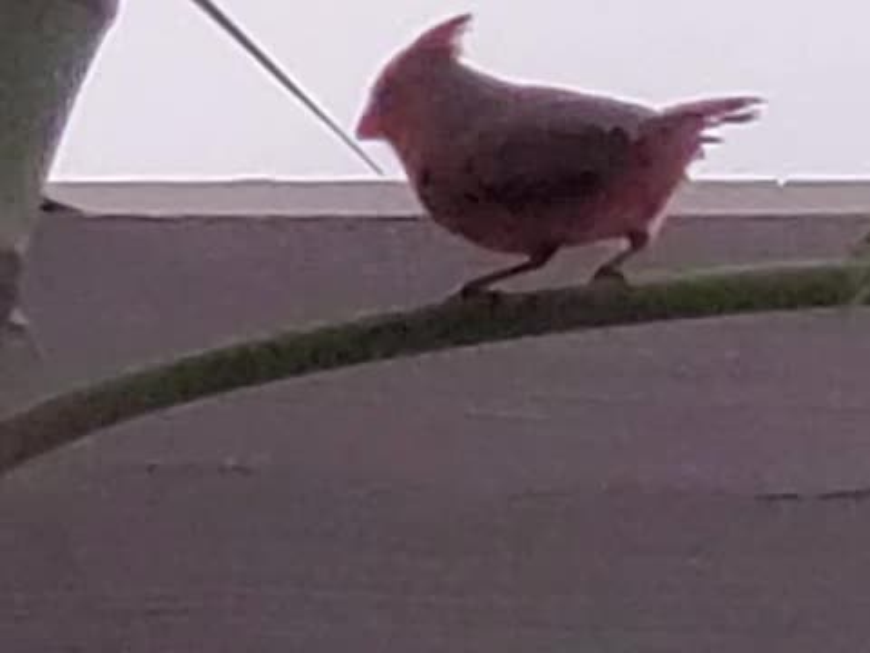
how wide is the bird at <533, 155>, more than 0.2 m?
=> no
